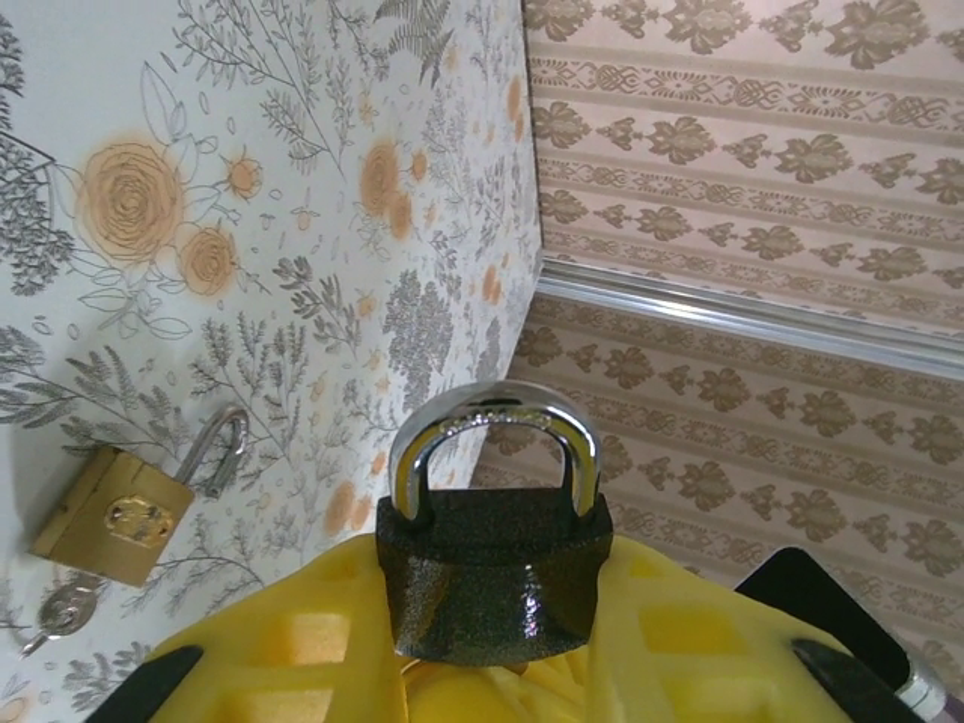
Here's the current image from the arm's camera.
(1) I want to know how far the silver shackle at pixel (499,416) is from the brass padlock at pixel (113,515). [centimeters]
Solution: 18.1 centimeters.
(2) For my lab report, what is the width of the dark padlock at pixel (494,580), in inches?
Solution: 1.3 inches.
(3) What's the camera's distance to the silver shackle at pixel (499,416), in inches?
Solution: 3.1 inches.
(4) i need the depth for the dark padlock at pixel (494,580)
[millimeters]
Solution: 80 millimeters.
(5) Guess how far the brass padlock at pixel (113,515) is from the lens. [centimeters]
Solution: 19.8 centimeters.
